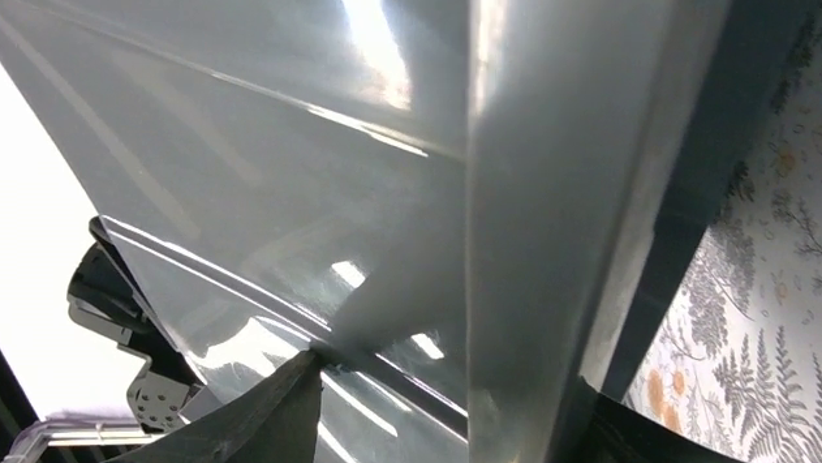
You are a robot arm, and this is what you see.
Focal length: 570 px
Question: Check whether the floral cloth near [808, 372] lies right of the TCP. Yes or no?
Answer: yes

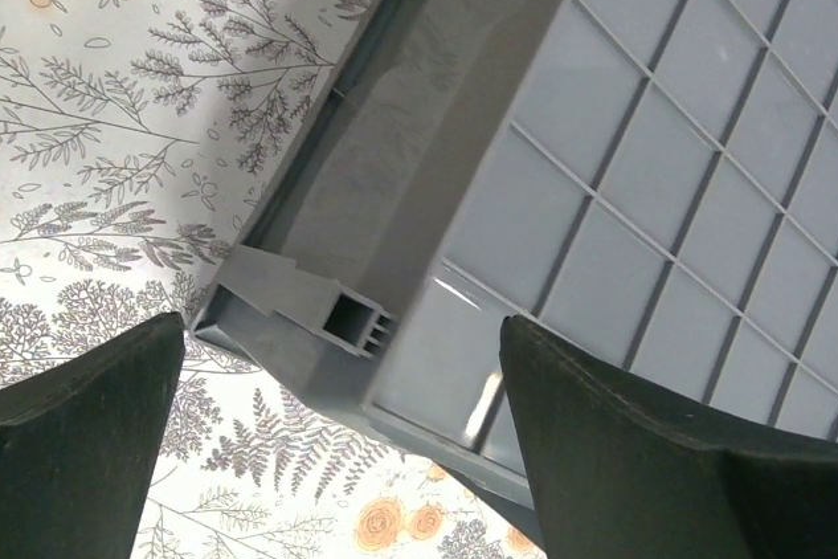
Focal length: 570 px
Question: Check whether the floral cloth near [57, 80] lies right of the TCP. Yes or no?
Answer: no

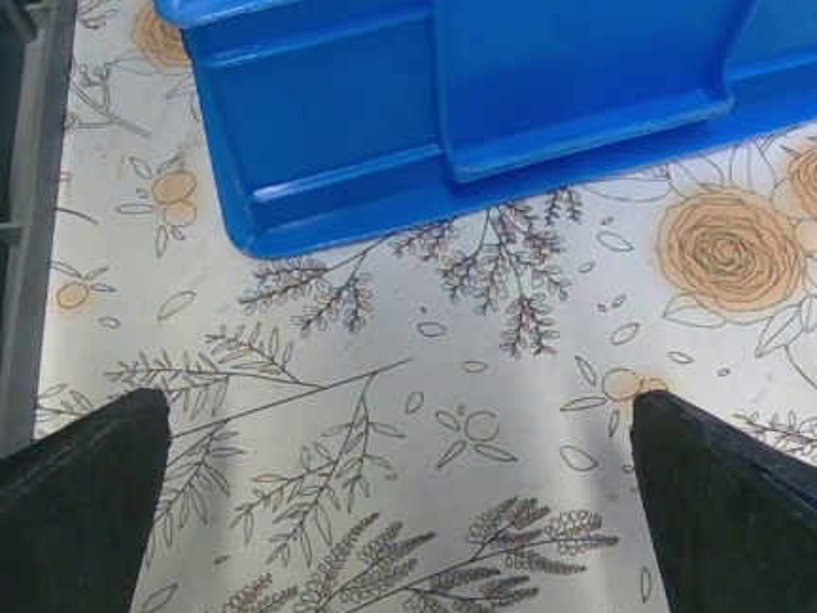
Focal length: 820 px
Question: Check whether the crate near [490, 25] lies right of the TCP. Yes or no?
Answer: yes

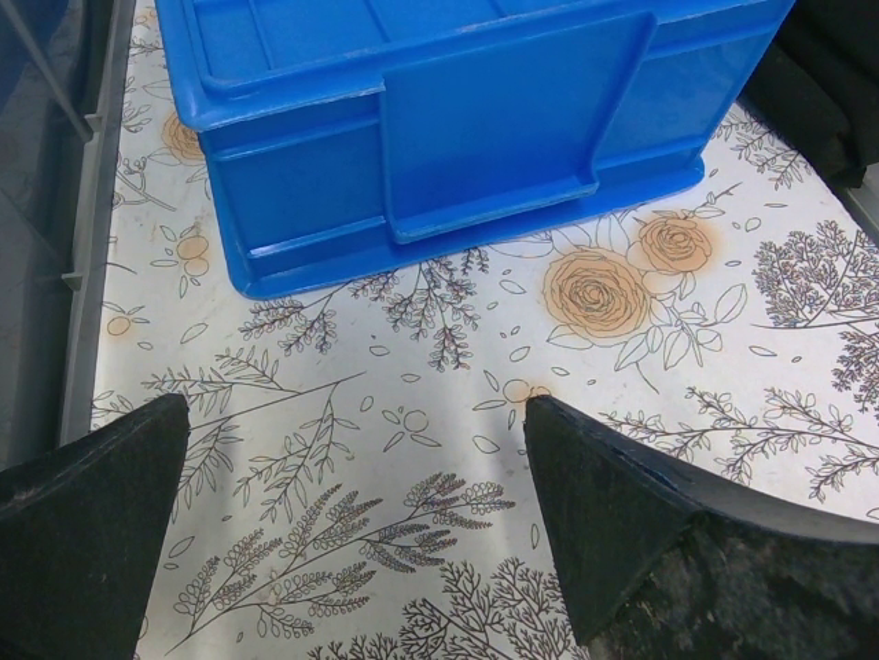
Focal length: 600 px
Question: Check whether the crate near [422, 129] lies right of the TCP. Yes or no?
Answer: yes

